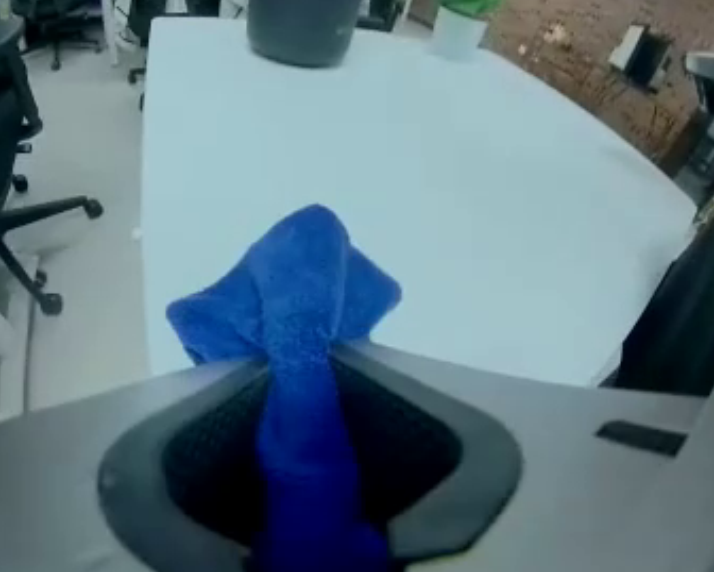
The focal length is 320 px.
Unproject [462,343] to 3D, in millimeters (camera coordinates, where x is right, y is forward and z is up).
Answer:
(51, 162, -29)

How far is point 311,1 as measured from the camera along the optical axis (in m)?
0.234

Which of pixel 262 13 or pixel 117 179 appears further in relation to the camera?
pixel 117 179

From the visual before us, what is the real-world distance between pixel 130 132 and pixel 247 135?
143.4 cm

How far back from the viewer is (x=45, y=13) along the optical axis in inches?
33.37

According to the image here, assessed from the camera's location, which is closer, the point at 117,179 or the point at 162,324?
the point at 162,324

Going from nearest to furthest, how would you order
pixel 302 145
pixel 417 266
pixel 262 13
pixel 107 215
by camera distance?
pixel 417 266 < pixel 302 145 < pixel 262 13 < pixel 107 215

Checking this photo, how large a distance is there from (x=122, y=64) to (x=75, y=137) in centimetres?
85.9

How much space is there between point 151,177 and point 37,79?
7.413 feet

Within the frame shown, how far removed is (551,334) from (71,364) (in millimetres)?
997

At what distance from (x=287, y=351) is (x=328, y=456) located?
0.036 m

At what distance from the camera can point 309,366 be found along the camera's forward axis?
0.099m

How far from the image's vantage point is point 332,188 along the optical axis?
0.644 feet

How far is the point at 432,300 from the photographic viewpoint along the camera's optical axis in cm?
17.1

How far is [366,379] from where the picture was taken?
9.0 cm

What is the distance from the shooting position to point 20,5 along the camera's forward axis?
717 mm

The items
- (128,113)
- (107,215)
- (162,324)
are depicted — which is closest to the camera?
(162,324)

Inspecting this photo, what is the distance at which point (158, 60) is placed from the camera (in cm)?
22.7

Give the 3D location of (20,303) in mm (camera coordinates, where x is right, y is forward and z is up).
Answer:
(-930, 637, -127)

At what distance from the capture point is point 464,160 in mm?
269

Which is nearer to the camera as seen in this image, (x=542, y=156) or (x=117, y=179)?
(x=542, y=156)

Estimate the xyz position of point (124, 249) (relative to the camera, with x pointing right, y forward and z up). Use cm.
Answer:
(-74.1, 86.8, 7.7)

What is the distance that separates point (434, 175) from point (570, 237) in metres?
0.127
